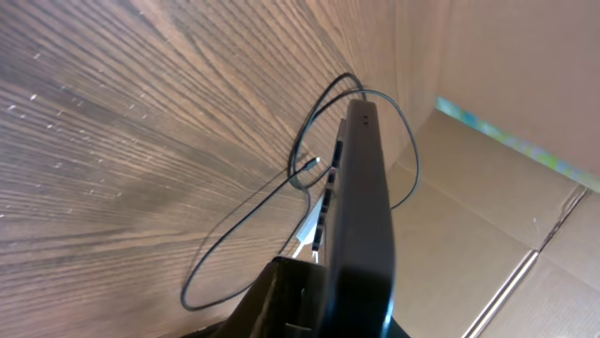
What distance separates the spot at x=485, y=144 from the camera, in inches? 35.5 in.
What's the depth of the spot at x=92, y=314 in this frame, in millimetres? 298 mm.
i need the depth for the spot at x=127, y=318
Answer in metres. 0.346 m.
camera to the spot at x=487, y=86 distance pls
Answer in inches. 28.1 in.
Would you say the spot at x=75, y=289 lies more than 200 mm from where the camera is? Yes.
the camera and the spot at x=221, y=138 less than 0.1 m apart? No.
